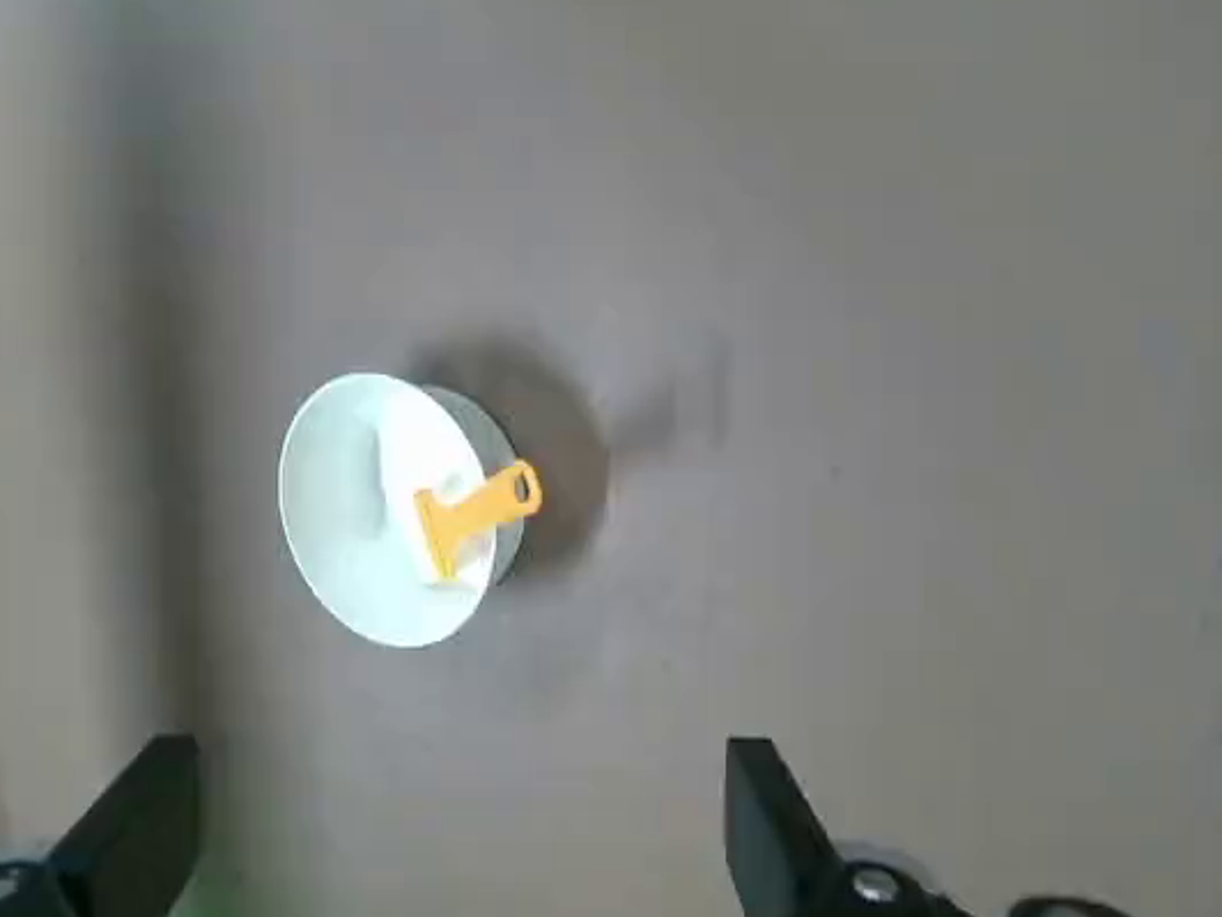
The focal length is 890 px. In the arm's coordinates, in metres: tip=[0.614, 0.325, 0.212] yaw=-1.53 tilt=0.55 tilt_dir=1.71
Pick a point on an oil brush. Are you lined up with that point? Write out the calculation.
Oil brush: at (488, 511)
Going straight down, the gripper lands at: (790, 499)
Error right in the image: about -0.099 m
Error up in the image: about -0.005 m
Image right, in the arm's axes = (cos(yaw), sin(yaw)) = (cos(-1.53), sin(-1.53)) = (0.041, -0.999)
Image up, in the arm's axes = (-sin(yaw), cos(yaw)) = (0.999, 0.041)
Move = error right * image right + error up * image up = -0.099 * (0.041, -0.999) + (-0.005) * (0.999, 0.041) = (-0.009, 0.099) m
Goal = tip + move = (0.614, 0.325) + (-0.009, 0.099) = (0.605, 0.424) m
Length of the move = sqrt((-0.009)^2 + 0.099^2) = 0.099 m
Lined up (within 0.02 m)? 0.099 >= 0.02, so no
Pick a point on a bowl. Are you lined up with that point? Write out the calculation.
Bowl: at (343, 525)
Going straight down, the gripper lands at: (790, 499)
Error right in the image: about -0.204 m
Error up in the image: about -0.033 m
Image right, in the arm's axes = (cos(yaw), sin(yaw)) = (cos(-1.53), sin(-1.53)) = (0.041, -0.999)
Image up, in the arm's axes = (-sin(yaw), cos(yaw)) = (0.999, 0.041)
Move = error right * image right + error up * image up = -0.204 * (0.041, -0.999) + (-0.033) * (0.999, 0.041) = (-0.041, 0.202) m
Goal = tip + move = (0.614, 0.325) + (-0.041, 0.202) = (0.573, 0.527) m
Length of the move = sqrt((-0.041)^2 + 0.202^2) = 0.206 m
Lined up (within 0.02 m)? 0.206 >= 0.02, so no
